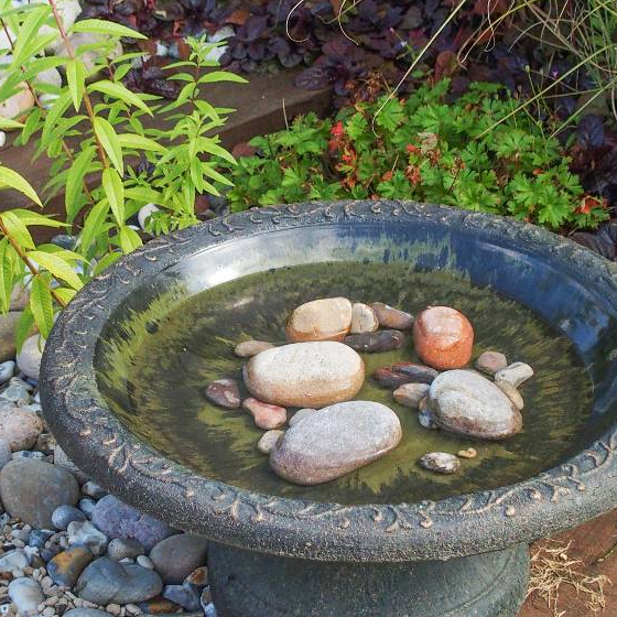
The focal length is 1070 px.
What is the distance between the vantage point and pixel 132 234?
2580mm

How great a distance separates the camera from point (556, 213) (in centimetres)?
305

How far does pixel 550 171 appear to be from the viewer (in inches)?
127

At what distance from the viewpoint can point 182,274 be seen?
7.63ft

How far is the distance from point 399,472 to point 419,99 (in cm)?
193

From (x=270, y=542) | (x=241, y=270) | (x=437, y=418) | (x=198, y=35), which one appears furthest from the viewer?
(x=198, y=35)

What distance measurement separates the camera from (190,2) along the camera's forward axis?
400 centimetres

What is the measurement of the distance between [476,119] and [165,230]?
1.24 meters

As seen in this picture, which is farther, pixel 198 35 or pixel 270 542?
pixel 198 35

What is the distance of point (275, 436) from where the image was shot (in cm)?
203

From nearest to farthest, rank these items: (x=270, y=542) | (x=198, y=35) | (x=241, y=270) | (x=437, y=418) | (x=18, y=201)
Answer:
(x=270, y=542) → (x=437, y=418) → (x=241, y=270) → (x=18, y=201) → (x=198, y=35)

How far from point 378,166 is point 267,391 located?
148 centimetres

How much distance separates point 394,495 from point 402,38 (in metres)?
2.22

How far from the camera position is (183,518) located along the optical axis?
1.74 meters

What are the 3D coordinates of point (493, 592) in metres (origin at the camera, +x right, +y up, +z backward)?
(0.38, -0.59, -2.24)

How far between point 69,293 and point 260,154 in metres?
1.29

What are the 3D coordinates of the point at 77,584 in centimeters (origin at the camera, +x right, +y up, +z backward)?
(-51, -61, -244)

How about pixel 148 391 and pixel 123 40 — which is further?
pixel 123 40

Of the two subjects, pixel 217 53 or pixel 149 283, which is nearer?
pixel 149 283

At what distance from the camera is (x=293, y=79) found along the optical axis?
3909 millimetres

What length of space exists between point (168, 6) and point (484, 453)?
102 inches

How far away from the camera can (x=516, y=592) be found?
90.6 inches

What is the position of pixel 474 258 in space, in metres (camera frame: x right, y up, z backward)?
(0.37, 0.11, -2.35)
